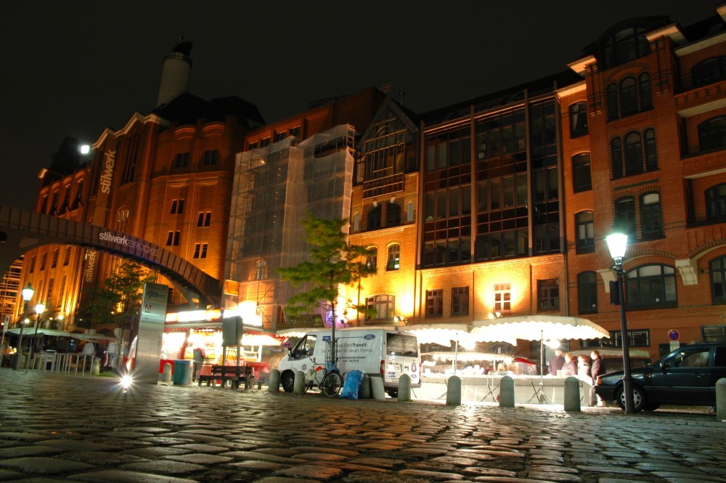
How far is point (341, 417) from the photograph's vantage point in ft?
30.8

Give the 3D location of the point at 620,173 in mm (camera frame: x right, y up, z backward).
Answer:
(12875, 3378, -29641)

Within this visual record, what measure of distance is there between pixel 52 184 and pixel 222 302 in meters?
45.6

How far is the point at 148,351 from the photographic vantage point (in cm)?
1886

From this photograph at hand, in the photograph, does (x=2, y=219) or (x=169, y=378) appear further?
(x=2, y=219)

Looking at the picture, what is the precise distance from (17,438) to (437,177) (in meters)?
34.3

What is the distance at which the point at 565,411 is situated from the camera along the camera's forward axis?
48.6 feet

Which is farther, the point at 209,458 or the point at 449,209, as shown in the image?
the point at 449,209

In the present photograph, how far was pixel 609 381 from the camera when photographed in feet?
54.5

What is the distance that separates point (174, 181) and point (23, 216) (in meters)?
21.2

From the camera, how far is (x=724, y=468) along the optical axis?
509 cm

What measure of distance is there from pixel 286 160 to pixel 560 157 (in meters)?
21.1

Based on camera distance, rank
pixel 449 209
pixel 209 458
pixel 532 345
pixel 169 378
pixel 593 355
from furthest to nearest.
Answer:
pixel 449 209, pixel 532 345, pixel 169 378, pixel 593 355, pixel 209 458

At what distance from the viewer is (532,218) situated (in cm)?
3219

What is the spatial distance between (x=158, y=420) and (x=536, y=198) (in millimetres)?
28842

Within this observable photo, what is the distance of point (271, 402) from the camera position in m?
13.7

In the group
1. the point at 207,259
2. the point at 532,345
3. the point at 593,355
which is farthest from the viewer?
the point at 207,259

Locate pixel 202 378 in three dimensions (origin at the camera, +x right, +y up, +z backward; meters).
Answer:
(-6.17, -5.26, -22.73)

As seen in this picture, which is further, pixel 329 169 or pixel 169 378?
pixel 329 169

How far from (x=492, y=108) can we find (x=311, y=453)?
110ft

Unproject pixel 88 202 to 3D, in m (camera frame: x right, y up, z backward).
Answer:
(-30.90, 4.41, -66.62)

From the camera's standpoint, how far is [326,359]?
70.7 ft

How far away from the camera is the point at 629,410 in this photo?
14.5m
